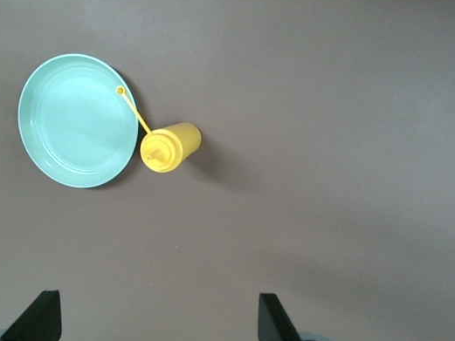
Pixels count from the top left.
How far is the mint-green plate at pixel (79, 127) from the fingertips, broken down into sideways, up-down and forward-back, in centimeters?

Go 15.1 cm left, 9.5 cm up and 37.8 cm forward.

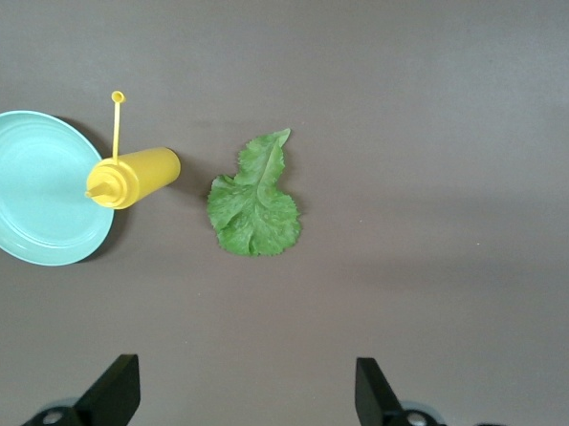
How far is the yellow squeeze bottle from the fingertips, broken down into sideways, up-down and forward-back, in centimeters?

Go 12.5 cm left, 8.4 cm up and 17.8 cm forward.

